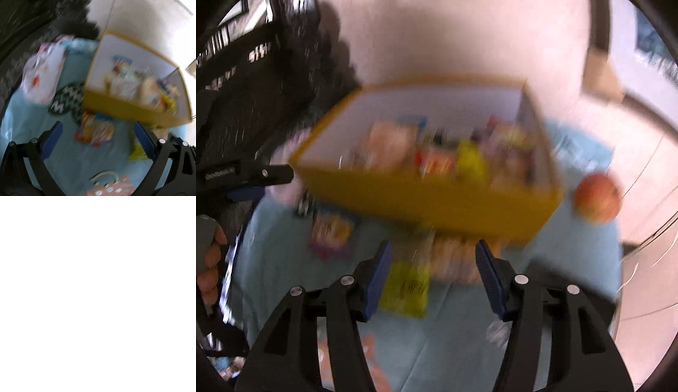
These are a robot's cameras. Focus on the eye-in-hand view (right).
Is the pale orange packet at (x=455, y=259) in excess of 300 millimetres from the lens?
Nope.
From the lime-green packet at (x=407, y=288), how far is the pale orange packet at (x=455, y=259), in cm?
6.0
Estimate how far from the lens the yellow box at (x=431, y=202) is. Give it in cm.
16.6
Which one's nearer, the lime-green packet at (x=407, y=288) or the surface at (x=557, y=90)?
lime-green packet at (x=407, y=288)
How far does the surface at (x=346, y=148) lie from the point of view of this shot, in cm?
31.9
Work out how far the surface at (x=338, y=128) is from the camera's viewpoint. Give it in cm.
28.8
